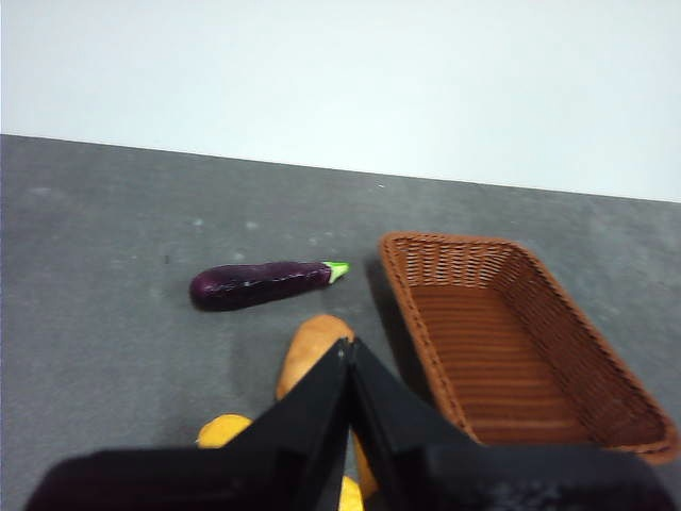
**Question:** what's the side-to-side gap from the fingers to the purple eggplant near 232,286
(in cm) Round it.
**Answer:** Maybe 11 centimeters to the left.

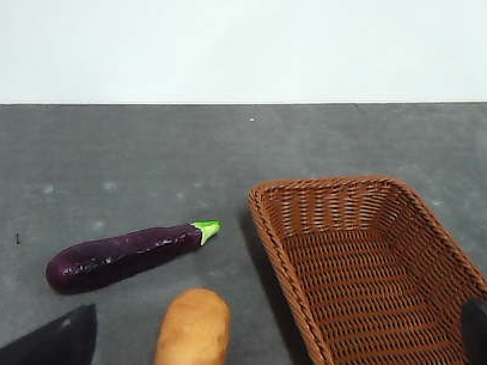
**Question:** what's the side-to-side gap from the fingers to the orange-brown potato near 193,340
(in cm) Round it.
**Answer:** Maybe 7 centimeters to the left.

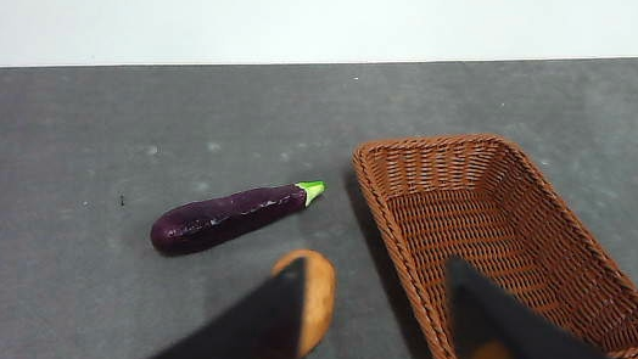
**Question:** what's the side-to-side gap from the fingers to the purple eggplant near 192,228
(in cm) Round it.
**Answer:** Maybe 16 centimeters to the left.

